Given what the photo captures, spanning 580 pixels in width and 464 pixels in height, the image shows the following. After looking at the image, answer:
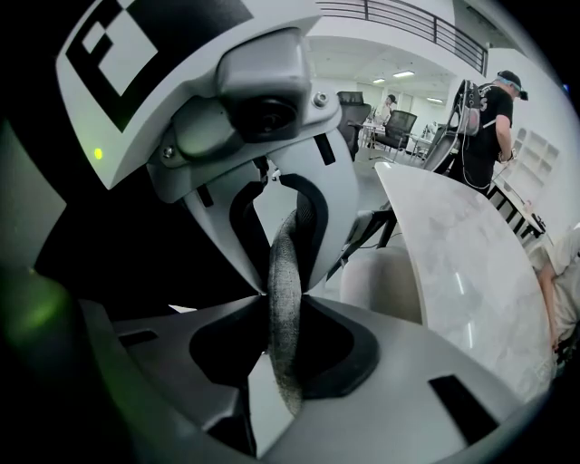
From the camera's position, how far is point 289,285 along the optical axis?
0.079 metres

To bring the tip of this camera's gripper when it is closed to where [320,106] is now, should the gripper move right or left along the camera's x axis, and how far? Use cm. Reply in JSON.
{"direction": "right", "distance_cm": 2.3}

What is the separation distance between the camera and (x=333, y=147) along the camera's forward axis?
2.79 inches

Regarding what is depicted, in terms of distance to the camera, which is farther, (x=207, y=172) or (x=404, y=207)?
(x=404, y=207)

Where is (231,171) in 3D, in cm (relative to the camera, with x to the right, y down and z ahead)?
(-3.4, -3.4, 7.3)

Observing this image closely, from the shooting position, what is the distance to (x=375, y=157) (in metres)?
2.262

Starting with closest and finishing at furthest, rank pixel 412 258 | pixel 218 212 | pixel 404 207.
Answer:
pixel 218 212
pixel 412 258
pixel 404 207

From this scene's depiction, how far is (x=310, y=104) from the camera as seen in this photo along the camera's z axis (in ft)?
0.170

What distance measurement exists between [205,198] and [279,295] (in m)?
0.077

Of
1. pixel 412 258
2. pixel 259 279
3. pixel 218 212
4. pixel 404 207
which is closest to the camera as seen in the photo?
pixel 218 212

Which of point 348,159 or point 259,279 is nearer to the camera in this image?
point 348,159

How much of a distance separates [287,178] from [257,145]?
1.06 inches

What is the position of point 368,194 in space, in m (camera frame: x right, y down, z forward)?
(0.935, -0.414, 1.455)

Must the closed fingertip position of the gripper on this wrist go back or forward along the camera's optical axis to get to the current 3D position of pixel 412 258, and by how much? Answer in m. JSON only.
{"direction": "forward", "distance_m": 0.055}

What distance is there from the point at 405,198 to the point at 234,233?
35.5 cm

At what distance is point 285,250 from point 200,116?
9.1 centimetres

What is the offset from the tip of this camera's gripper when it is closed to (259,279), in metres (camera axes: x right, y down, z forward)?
(-0.017, -0.012, 0.002)

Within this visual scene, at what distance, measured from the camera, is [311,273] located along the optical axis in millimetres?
104

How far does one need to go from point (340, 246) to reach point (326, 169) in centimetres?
5.6

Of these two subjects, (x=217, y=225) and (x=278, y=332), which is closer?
(x=278, y=332)

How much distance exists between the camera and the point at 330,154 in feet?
0.241

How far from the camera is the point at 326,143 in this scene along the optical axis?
0.071m

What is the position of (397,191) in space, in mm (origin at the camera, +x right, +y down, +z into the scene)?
(261, -91, 273)

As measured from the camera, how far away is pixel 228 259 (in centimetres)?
9.9

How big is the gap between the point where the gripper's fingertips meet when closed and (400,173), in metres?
0.472

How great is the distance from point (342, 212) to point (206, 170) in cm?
8.9

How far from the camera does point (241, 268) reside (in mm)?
103
